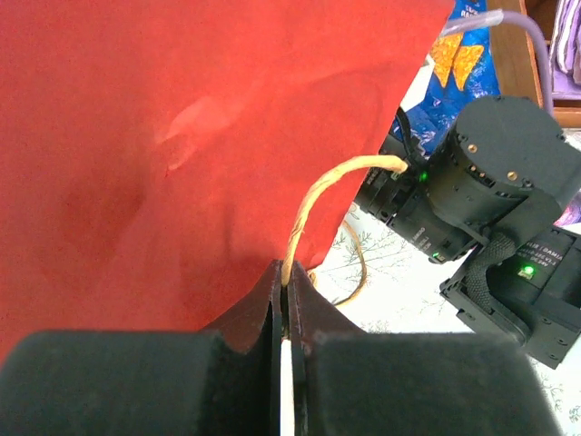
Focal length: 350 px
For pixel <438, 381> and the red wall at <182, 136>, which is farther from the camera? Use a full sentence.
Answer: Of pixel <438, 381> and the red wall at <182, 136>, the one sitting further away is the red wall at <182, 136>.
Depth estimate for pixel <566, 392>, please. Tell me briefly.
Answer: From the lens, pixel <566, 392> is about 42.1cm away.
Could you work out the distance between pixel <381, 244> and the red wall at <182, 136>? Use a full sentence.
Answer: The distance of pixel <381, 244> from the red wall at <182, 136> is about 25.5cm.
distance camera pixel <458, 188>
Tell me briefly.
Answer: Pixel <458, 188> lies at roughly 18.2cm from the camera.
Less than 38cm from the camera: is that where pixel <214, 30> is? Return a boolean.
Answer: True
